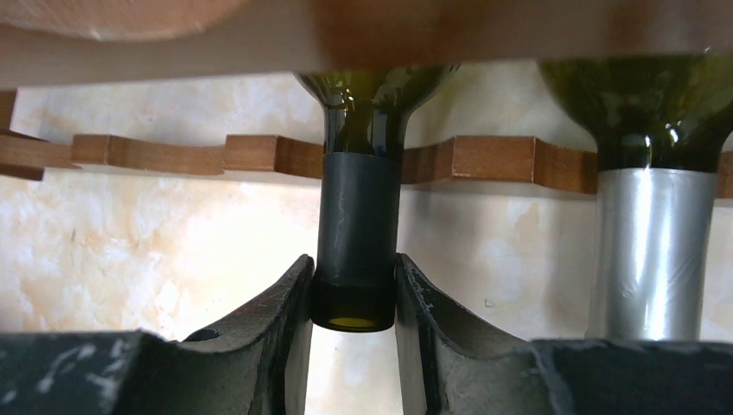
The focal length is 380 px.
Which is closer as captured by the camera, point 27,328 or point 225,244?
point 225,244

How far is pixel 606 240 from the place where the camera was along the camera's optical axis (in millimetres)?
115

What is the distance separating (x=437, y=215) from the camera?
6.57 inches

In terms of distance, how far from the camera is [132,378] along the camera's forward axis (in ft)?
0.11

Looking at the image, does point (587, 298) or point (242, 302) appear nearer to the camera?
point (587, 298)

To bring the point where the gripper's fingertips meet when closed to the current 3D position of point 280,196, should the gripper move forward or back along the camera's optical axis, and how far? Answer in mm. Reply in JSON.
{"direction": "forward", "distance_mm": 45}

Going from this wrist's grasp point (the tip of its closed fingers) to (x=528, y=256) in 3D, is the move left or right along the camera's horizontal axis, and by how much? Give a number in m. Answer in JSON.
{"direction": "right", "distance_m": 0.070}

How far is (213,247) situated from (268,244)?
0.04 m

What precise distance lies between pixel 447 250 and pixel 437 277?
0.042 feet

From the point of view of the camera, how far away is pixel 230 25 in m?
0.05

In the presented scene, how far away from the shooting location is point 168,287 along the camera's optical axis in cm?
20.9

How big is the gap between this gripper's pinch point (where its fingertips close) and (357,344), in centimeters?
4.7

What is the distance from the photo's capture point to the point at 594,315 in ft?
0.39

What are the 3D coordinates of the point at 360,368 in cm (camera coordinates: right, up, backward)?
(-0.3, -7.2, -16.9)

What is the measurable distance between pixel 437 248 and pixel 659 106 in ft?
0.30

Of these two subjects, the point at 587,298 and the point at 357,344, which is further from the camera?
the point at 357,344

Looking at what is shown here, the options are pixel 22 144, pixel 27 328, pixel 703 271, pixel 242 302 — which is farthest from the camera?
pixel 27 328

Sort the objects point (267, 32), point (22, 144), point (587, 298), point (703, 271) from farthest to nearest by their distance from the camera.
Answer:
point (22, 144), point (587, 298), point (703, 271), point (267, 32)

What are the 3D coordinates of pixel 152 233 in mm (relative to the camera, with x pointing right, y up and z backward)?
(-126, -14, -218)

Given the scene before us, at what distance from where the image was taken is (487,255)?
0.520 feet

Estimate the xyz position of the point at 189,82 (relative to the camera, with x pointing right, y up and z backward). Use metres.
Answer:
(-0.107, 0.077, -0.224)

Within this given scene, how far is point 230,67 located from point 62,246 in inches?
10.02

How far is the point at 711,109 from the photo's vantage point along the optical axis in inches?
3.82

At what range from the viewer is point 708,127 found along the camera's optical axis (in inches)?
3.88

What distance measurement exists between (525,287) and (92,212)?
0.26 metres

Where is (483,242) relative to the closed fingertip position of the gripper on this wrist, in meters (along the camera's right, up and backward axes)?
(0.054, 0.007, -0.010)

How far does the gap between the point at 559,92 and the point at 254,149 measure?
0.376 feet
